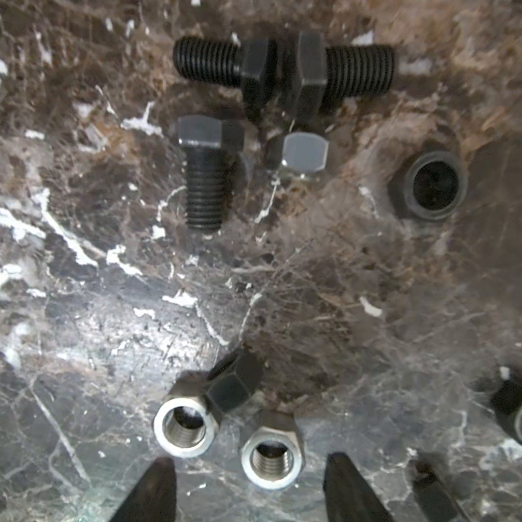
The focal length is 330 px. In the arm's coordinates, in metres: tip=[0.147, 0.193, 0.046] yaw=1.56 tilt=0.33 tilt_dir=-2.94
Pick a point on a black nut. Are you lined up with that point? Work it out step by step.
Black nut: at (234, 379)
Where the gripper would land: (258, 416)
Gap right in the picture ≈ -0.007 m
Gap up in the picture ≈ 0.019 m
Picture right, in the arm's axes = (cos(yaw), sin(yaw)) = (cos(1.56), sin(1.56)) = (0.011, 1.000)
Picture up, in the arm's axes = (-sin(yaw), cos(yaw)) = (-1.000, 0.011)
Move = gap right × picture right + gap up × picture up = -0.007 × (0.011, 1.000) + 0.019 × (-1.000, 0.011) = (-0.019, -0.007) m
Target = tip + move = (0.147, 0.193) + (-0.019, -0.007) = (0.128, 0.186) m
Length of the move = √((-0.019)² + (-0.007)²) = 0.02025 m
Lined up (within 0.02 m)? 0.02025 ≥ 0.02, so no
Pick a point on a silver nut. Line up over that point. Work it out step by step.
Silver nut: at (269, 443)
Where the gripper would land: (258, 416)
Gap right in the picture ≈ 0.005 m
Gap up in the picture ≈ -0.015 m
Picture right, in the arm's axes = (cos(yaw), sin(yaw)) = (cos(1.56), sin(1.56)) = (0.011, 1.000)
Picture up, in the arm's axes = (-sin(yaw), cos(yaw)) = (-1.000, 0.011)
Move = gap right × picture right + gap up × picture up = 0.005 × (0.011, 1.000) + (-0.015) × (-1.000, 0.011) = (0.015, 0.005) m
Target = tip + move = (0.147, 0.193) + (0.015, 0.005) = (0.162, 0.198) m
Length of the move = √(0.015² + 0.005²) = 0.016 m
Lined up before moving (within 0.02 m)? 0.016 < 0.02, so yes
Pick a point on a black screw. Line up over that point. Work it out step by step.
Black screw: at (211, 139)
Where the gripper would land: (258, 416)
Gap right in the picture ≈ -0.014 m
Gap up in the picture ≈ 0.090 m
Picture right, in the arm's axes = (cos(yaw), sin(yaw)) = (cos(1.56), sin(1.56)) = (0.011, 1.000)
Picture up, in the arm's axes = (-sin(yaw), cos(yaw)) = (-1.000, 0.011)
Move = gap right × picture right + gap up × picture up = -0.014 × (0.011, 1.000) + 0.090 × (-1.000, 0.011) = (-0.090, -0.013) m
Target = tip + move = (0.147, 0.193) + (-0.090, -0.013) = (0.057, 0.180) m
Length of the move = √((-0.090)² + (-0.013)²) = 0.091 m
Lined up before moving (within 0.02 m)? 0.091 ≥ 0.02, so no
